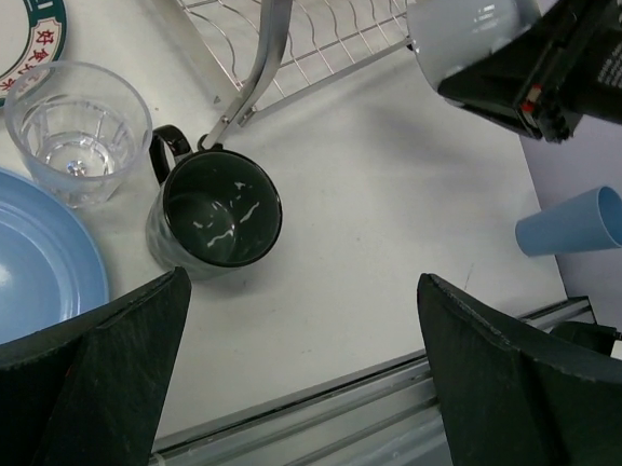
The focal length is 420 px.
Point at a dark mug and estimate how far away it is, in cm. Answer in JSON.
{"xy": [214, 222], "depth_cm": 38.5}
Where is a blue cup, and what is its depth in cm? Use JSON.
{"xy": [593, 221], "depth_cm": 53.8}
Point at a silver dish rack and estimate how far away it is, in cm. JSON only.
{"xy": [269, 33], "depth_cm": 27.1}
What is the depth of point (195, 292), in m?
0.368
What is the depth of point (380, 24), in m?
0.593
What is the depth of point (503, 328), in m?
0.093
